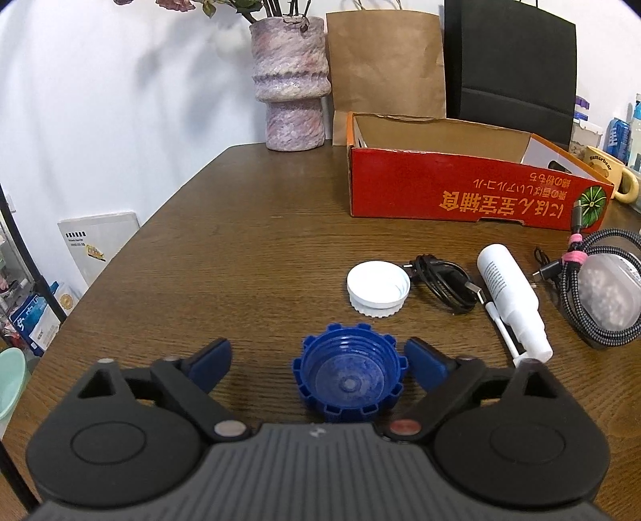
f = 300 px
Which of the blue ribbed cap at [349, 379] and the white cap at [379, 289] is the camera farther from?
the white cap
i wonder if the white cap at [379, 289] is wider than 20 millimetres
yes
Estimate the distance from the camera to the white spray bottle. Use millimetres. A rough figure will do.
159 millimetres
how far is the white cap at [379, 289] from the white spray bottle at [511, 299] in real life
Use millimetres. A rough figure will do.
87 millimetres
